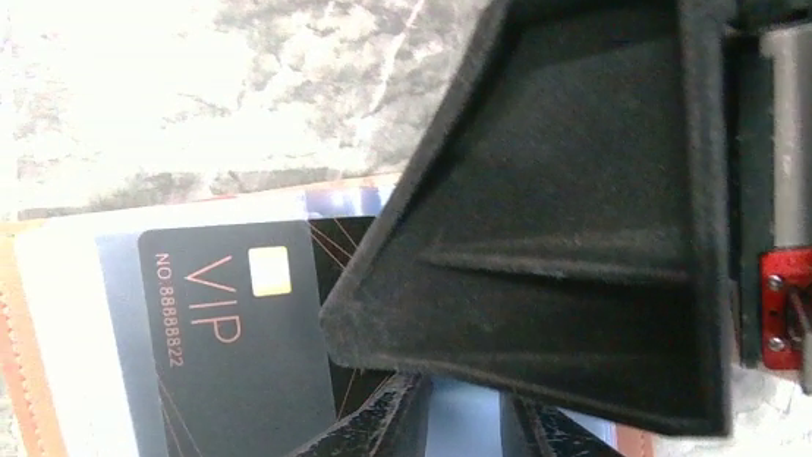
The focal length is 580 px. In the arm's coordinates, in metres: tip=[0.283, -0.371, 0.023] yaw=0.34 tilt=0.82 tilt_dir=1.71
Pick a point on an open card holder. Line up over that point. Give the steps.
Open card holder: at (59, 334)
Where the gripper would land: (465, 374)
Gap right in the image ≈ -0.103 m
Gap up in the image ≈ 0.013 m
Image right, in the arm's axes = (cos(yaw), sin(yaw)) = (cos(0.34), sin(0.34)) = (0.943, 0.333)
Image up, in the arm's axes = (-sin(yaw), cos(yaw)) = (-0.333, 0.943)
Move = gap right × image right + gap up × image up = -0.103 × (0.943, 0.333) + 0.013 × (-0.333, 0.943) = (-0.101, -0.022) m
New position = tip + move = (0.283, -0.371) + (-0.101, -0.022) = (0.182, -0.393) m
Length of the move = √((-0.101)² + (-0.022)²) = 0.103 m
Lined up before the move (within 0.02 m)? 0.103 ≥ 0.02, so no
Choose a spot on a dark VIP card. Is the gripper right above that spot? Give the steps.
Dark VIP card: at (205, 350)
Where the gripper would land: (465, 374)
Gap right in the image ≈ -0.067 m
Gap up in the image ≈ 0.009 m
Image right, in the arm's axes = (cos(yaw), sin(yaw)) = (cos(0.34), sin(0.34)) = (0.943, 0.333)
Image up, in the arm's axes = (-sin(yaw), cos(yaw)) = (-0.333, 0.943)
Move = gap right × image right + gap up × image up = -0.067 × (0.943, 0.333) + 0.009 × (-0.333, 0.943) = (-0.066, -0.014) m
New position = tip + move = (0.283, -0.371) + (-0.066, -0.014) = (0.217, -0.385) m
Length of the move = √((-0.066)² + (-0.014)²) = 0.067 m
Lined up (within 0.02 m)? 0.067 ≥ 0.02, so no
